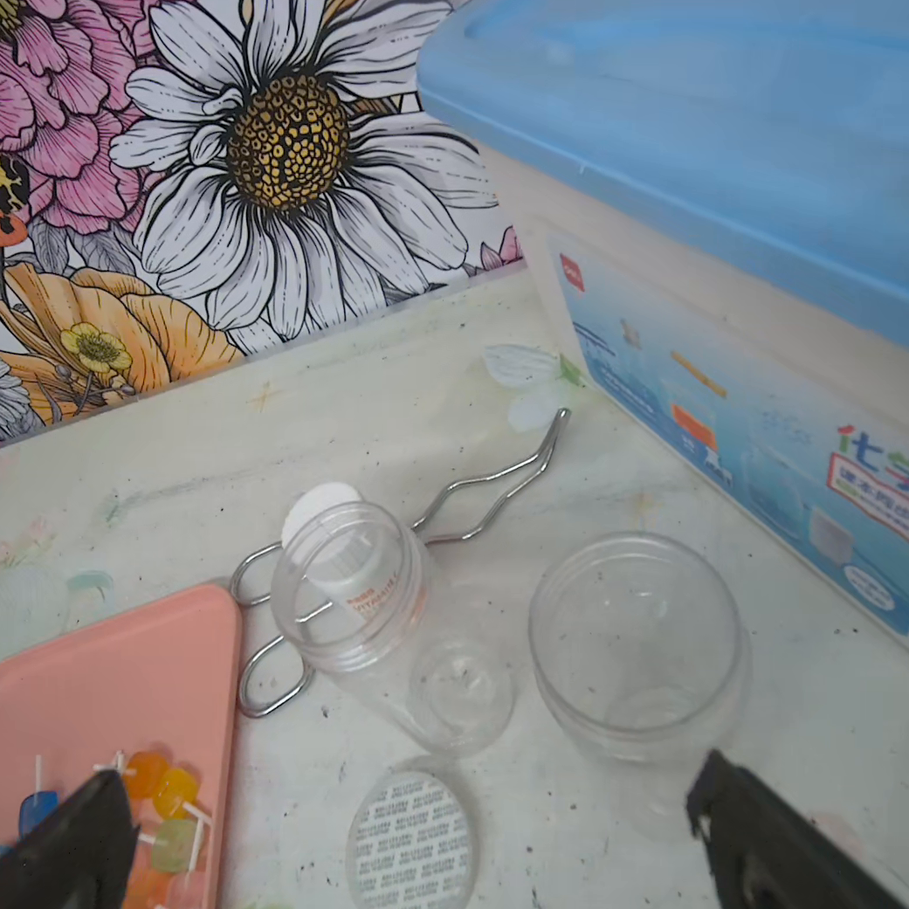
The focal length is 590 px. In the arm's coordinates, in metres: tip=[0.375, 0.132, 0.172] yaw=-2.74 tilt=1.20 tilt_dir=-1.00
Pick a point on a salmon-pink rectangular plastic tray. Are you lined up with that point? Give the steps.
Salmon-pink rectangular plastic tray: pixel (130, 686)
Going straight down, the gripper lands at: (605, 902)
Gap right in the image ≈ -0.264 m
Gap up in the image ≈ 0.108 m
Image right, in the arm's axes = (cos(yaw), sin(yaw)) = (cos(-2.74), sin(-2.74)) = (-0.920, -0.391)
Image up, in the arm's axes = (-sin(yaw), cos(yaw)) = (0.391, -0.920)
Move = gap right * image right + gap up * image up = -0.264 * (-0.920, -0.391) + 0.108 * (0.391, -0.920) = (0.285, 0.004) m
Goal = tip + move = (0.375, 0.132) + (0.285, 0.004) = (0.660, 0.136) m
Length of the move = sqrt(0.285^2 + 0.004^2) = 0.285 m
Lined up (within 0.02 m)? 0.285 >= 0.02, so no
